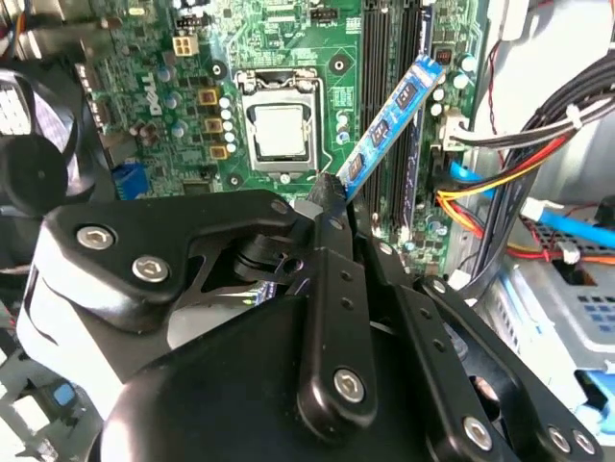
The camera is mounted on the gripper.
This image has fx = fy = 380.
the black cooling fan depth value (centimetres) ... 17.8
